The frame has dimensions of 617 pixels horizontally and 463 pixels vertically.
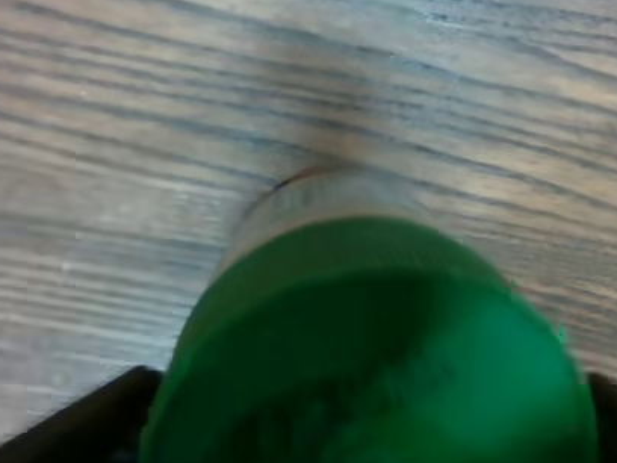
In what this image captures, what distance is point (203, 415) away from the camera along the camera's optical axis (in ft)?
0.213

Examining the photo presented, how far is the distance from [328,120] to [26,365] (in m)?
0.120

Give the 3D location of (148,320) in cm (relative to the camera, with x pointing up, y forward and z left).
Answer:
(-2.7, 15.7, 4.8)

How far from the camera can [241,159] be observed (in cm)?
14.3

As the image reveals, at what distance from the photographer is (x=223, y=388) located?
0.211 feet

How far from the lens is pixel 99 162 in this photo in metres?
0.145

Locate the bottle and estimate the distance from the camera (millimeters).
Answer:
(366,357), 63 millimeters

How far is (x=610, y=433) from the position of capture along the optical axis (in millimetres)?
76

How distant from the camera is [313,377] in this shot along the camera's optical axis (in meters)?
0.063

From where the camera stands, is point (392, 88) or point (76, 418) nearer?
point (76, 418)

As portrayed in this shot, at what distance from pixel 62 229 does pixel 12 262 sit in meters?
0.018

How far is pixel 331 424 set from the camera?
64 millimetres

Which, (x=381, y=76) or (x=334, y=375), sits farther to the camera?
(x=381, y=76)

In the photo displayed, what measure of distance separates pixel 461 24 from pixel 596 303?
98mm

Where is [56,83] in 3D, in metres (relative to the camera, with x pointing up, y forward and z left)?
(0.040, 0.140, 0.067)

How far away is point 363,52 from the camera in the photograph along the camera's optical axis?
13.4 centimetres

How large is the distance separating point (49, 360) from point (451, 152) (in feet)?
0.454
